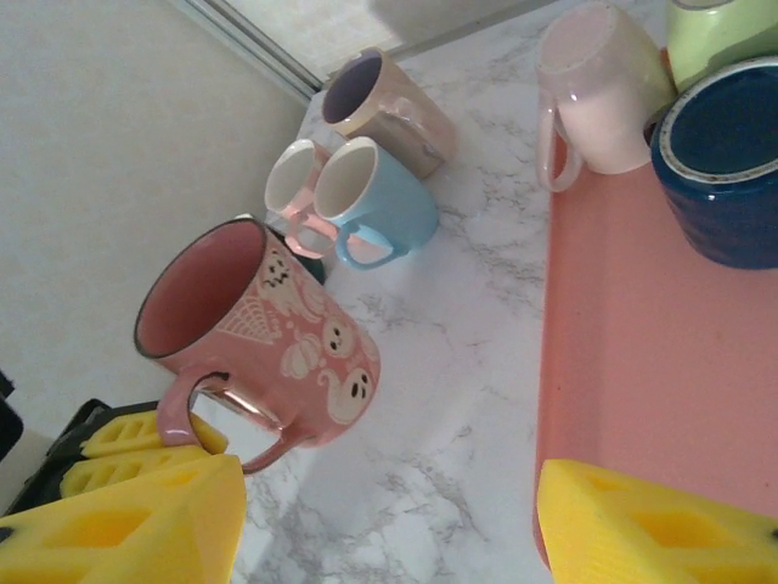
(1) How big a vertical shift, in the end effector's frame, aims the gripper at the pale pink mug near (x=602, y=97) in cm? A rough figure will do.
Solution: Up by 6cm
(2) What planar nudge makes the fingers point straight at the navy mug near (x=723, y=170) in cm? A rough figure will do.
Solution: Right by 16cm, up by 3cm
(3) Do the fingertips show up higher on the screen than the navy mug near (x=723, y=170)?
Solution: No
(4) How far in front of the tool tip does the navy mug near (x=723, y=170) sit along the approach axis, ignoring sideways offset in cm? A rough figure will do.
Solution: 17cm
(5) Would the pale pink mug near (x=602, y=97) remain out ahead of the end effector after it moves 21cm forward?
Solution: Yes
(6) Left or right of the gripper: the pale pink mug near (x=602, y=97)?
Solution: Right
